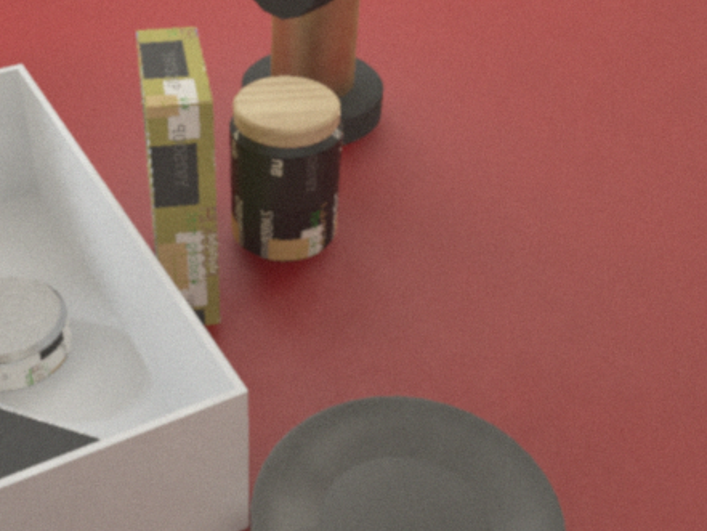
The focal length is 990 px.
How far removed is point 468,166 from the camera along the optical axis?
0.891 m

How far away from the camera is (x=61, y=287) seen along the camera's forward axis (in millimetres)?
731

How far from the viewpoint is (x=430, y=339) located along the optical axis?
72.0 centimetres

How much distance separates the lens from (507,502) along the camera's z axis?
604 millimetres

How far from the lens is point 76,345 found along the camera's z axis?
27.02 inches

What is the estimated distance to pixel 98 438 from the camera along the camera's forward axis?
61.5 cm

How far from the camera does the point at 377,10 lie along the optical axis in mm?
1114

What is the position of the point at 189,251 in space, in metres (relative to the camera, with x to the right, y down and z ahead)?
(-0.111, -0.010, 0.667)

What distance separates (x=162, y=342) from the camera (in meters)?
0.613

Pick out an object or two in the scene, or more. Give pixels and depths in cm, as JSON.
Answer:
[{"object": "jar", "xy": [284, 167], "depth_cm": 71.0}, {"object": "box", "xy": [181, 164], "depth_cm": 62.0}, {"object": "can", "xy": [5, 334], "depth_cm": 64.1}]

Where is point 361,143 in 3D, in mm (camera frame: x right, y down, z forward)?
(7, -111, 909)
